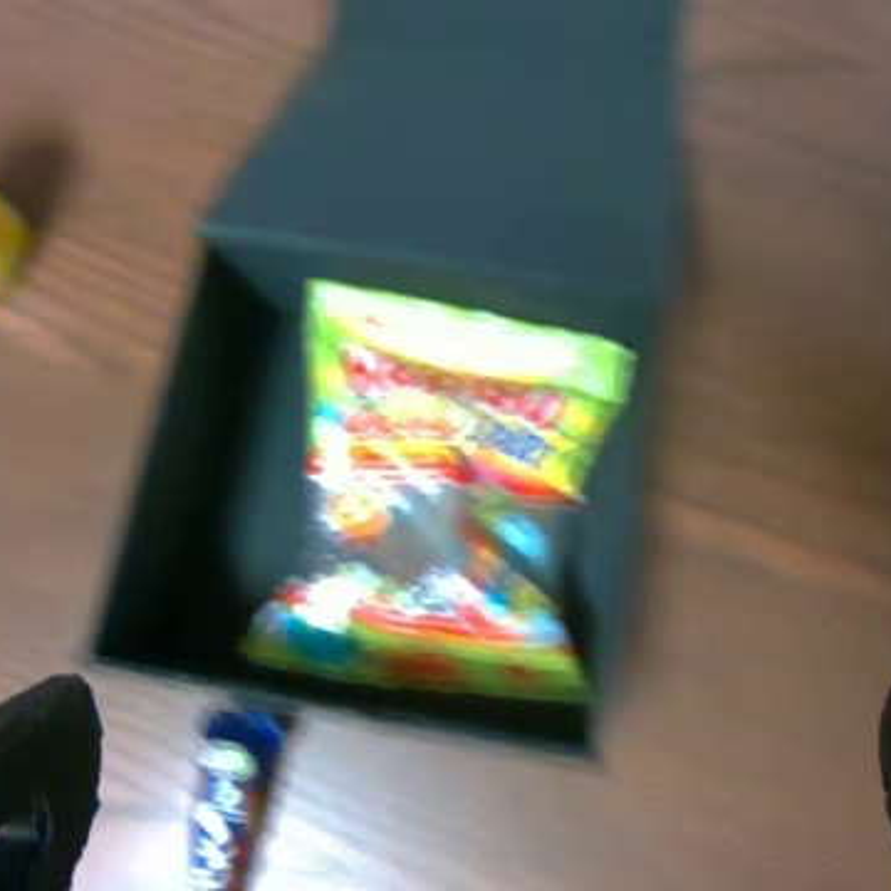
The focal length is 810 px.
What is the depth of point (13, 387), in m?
0.413
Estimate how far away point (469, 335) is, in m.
0.361
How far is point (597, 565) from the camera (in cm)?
36.5
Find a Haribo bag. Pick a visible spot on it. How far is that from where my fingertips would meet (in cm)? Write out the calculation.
Where the fingertips would meet: at (476, 736), depth ≈ 9.5 cm
Haribo bag: at (466, 399), depth ≈ 36.0 cm
Ahead = object depth - fingertip depth = 36.0 - 9.5 = 26.5 cm
Right of the fingertips ≈ -0.5 cm
Down from the fingertips ≈ -5.4 cm
Straight-line distance = sqrt(ahead^2 + right^2 + down^2) = sqrt(26.5^2 + (-0.5)^2 + (-5.4)^2) = 27.0 cm
